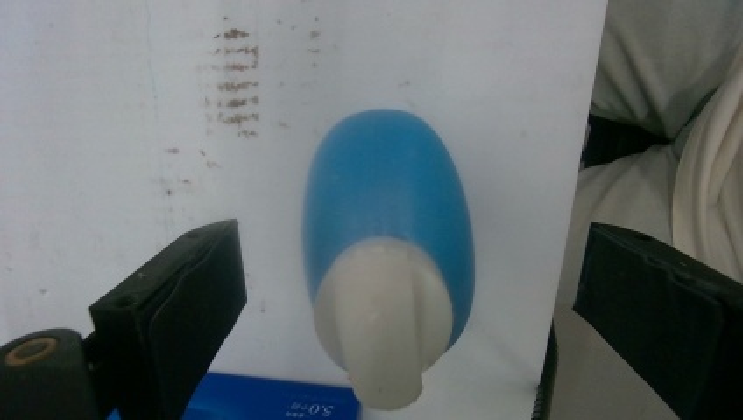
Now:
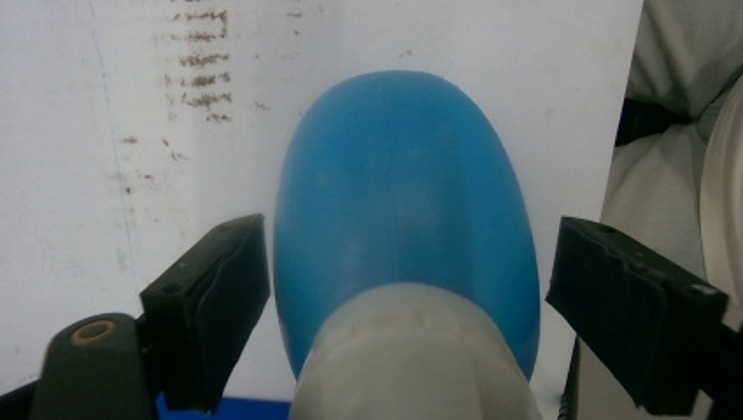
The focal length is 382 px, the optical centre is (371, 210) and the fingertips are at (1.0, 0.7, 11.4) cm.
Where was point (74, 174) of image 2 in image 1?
[125, 177]
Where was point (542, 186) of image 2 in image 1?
[517, 195]
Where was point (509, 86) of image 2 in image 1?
[490, 111]
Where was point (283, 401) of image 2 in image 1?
[291, 381]
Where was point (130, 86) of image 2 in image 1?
[176, 106]
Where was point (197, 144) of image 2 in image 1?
[228, 154]
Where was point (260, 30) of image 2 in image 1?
[285, 63]
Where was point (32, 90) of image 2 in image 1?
[96, 108]
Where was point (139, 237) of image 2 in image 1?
[175, 232]
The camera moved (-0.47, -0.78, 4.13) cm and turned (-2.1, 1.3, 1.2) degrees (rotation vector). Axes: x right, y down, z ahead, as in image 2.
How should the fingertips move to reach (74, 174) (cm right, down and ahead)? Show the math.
Match in image 1: (125, 177)
Lens distortion: small
Without the rotation = (125, 177) rotated by (2.1, -1.3, -1.2) degrees = (111, 168)
Parallax in x = 111 − 74 = 37 px
Pixels from centre = 111 − 371 = -260 px
Depth = (focal length × move right − pixels from centre × move ahead) ÷ parallax = (382 × (-0.47) − (-260) × 4.13) ÷ 37 = (-179.54 − (-1073.8)) ÷ 37 = 894.26 ÷ 37 = 24.2 cm
Right of the camera ≈ -19.1 cm
Down from the camera ≈ -2.3 cm
Offset = (right, down, depth) − fingertips = (-19.1, -2.3, 24.2) − (1.0, 0.7, 11.4) = (-20.1, -3.0, 12.8) cm
Would the fingertips close on that exact spot? no
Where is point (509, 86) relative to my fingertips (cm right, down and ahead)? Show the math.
Match in image 1: (490, 111)
Lens distortion: small
Without the rotation = (490, 111) rotated by (2.1, -1.3, -1.2) degrees = (479, 94)
Parallax in x = 479 − 509 = -30 px
Pixels from centre = 479 − 371 = 108 px
Depth = (focal length × move right − pixels from centre × move ahead) ÷ parallax = (382 × (-0.47) − 108 × 4.13) ÷ (-30) = (-179.54 − 446.04) ÷ (-30) = -625.58 ÷ (-30) = 20.9 cm
Right of the camera = (x − centre x) × depth ÷ focal length = (509 − 371) × 20.9 ÷ 382 = 7.6 cm
Down from the camera = (y − centre y) × depth ÷ focal length = (86 − 210) × 20.9 ÷ 382 = -6.8 cm
Offset = (right, down, depth) − fingertips = (7.6, -6.8, 20.9) − (1.0, 0.7, 11.4) = (6.6, -7.5, 9.5) cm
Would the fingertips close on that exact spot? no
